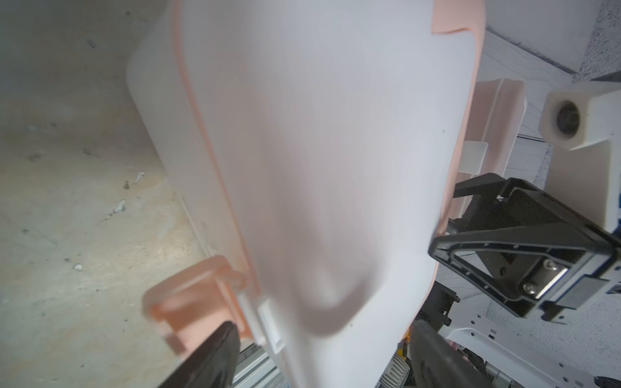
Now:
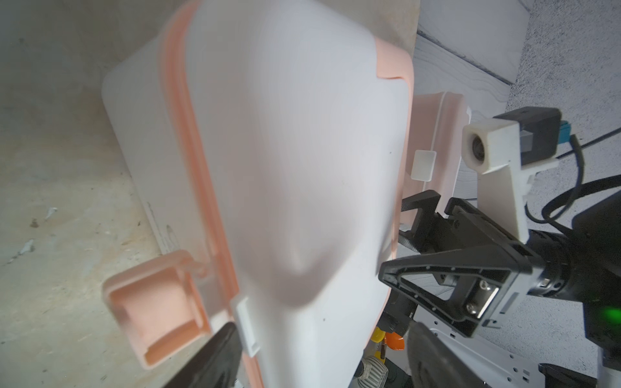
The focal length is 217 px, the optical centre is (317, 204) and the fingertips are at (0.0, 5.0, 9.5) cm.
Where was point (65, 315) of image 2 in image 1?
[144, 272]
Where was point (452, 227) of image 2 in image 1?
[510, 210]
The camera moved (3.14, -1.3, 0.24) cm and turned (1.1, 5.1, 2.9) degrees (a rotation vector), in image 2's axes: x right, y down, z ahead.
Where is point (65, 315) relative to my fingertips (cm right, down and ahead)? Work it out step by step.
Match in image 1: (144, 272)
Lens distortion: small
Without the rotation = (144, 272) rotated by (-1.1, -5.1, -2.9) degrees = (113, 292)
Disparity in x = 113 - 65 = 48 px
Pixels from centre = 113 - 317 = -204 px
Depth = (focal length * move right - pixels from centre * move ahead) / disparity = (217 * 3.14 - (-204) * 0.24) / 48 = (681.38 - (-48.96)) / 48 = 730.34 / 48 = 15.2 cm
Right of the camera: about -17.8 cm
Down from the camera: about 7.2 cm
Offset = (right, down, depth) - fingertips = (-17.8, 7.2, 15.2) - (0.0, 5.0, 9.5) = (-17.8, 2.2, 5.7) cm
Between the fingers? no
